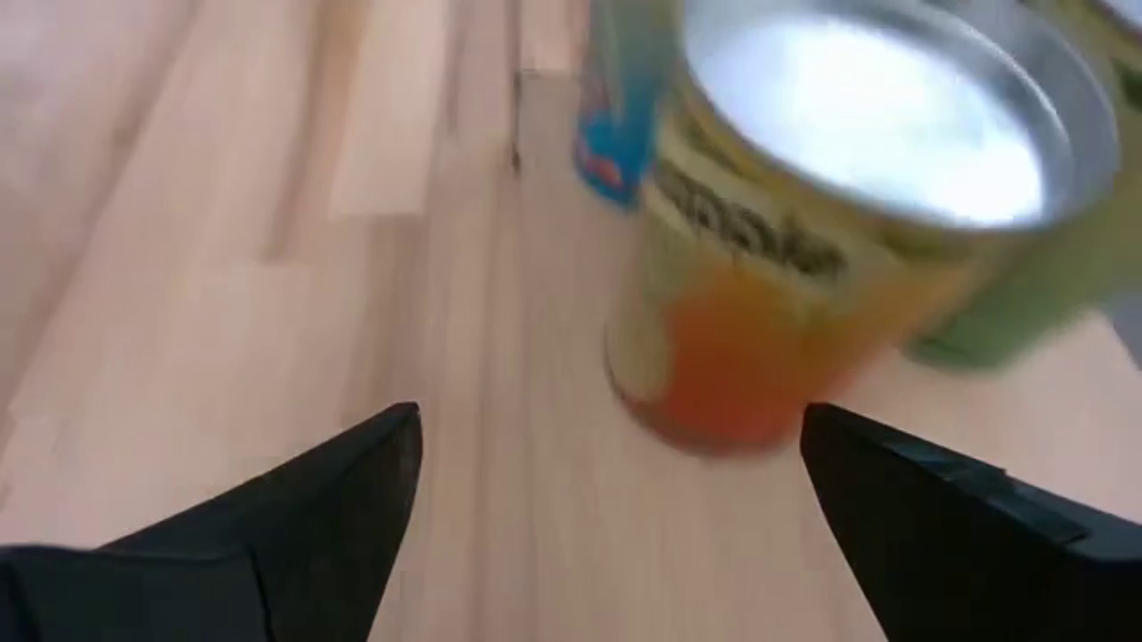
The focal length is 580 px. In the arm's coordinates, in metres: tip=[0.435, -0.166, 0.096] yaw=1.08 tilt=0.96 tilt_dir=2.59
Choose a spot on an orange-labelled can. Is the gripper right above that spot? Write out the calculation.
Orange-labelled can: pixel (823, 232)
Spot straight below the gripper: (592, 504)
Offset right in the image: about 0.028 m
Offset up in the image: about 0.018 m
Image right, in the arm's axes = (cos(yaw), sin(yaw)) = (cos(1.08), sin(1.08)) = (0.471, 0.882)
Image up, in the arm's axes = (-sin(yaw), cos(yaw)) = (-0.882, 0.471)
Move = offset right * image right + offset up * image up = 0.028 * (0.471, 0.882) + 0.018 * (-0.882, 0.471) = (-0.003, 0.033) m
New position = tip + move = (0.435, -0.166) + (-0.003, 0.033) = (0.432, -0.133) m
Distance to move = sqrt((-0.003)^2 + 0.033^2) = 0.033 m
Lined up (within 0.02 m)? 0.033 >= 0.02, so no
